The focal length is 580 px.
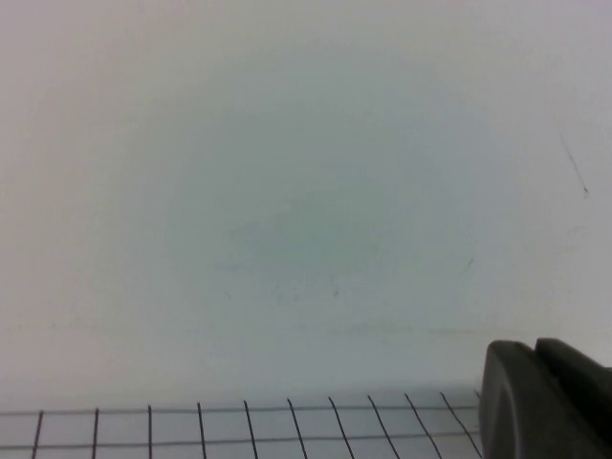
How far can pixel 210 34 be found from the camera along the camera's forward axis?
436mm

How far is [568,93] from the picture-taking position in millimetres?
539

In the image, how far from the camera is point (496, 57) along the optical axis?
50.3 cm

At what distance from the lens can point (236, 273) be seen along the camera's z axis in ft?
1.752

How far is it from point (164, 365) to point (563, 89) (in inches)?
17.90

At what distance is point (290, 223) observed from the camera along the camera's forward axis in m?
0.525

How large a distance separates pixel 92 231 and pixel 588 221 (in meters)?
0.498

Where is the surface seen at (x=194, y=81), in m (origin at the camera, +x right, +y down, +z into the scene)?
(-0.083, -0.121, 0.448)

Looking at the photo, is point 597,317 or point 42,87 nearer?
point 42,87

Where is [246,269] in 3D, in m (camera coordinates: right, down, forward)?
(-0.052, 0.030, 0.535)

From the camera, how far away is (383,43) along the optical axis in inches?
18.58

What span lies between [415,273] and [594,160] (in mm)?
210

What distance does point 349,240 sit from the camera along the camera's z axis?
55.0cm

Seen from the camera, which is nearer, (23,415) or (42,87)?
(42,87)

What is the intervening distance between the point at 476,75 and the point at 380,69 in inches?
3.58

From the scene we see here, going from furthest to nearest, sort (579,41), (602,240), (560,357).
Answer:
(602,240) → (579,41) → (560,357)

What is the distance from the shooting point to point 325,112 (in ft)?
1.594

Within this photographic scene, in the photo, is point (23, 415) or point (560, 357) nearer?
point (560, 357)

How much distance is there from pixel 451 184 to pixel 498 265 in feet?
0.398

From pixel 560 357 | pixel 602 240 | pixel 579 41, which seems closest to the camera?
pixel 560 357

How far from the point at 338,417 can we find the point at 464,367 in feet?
0.528

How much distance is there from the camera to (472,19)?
482mm

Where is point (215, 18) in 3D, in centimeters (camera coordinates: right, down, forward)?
(-6.4, -16.3, 43.2)
